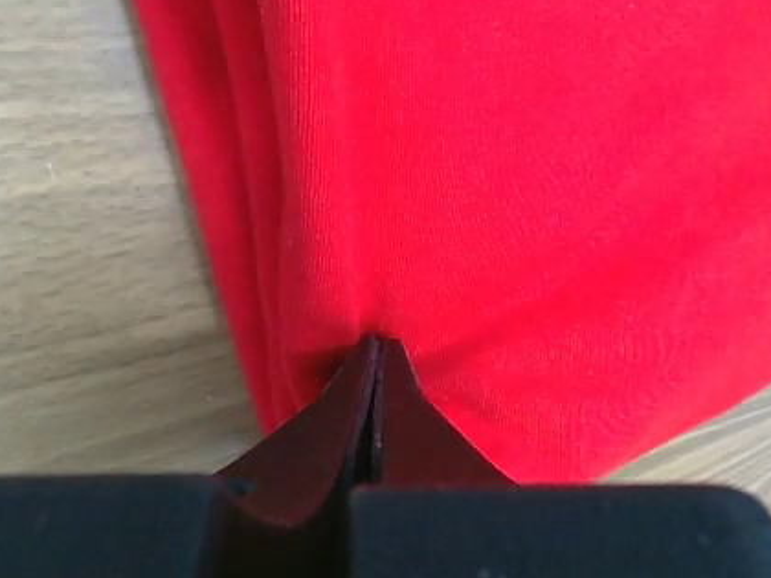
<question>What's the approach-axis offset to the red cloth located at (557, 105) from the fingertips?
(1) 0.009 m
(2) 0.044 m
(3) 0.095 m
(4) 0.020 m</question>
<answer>2</answer>
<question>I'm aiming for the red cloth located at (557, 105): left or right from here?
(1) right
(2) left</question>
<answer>1</answer>
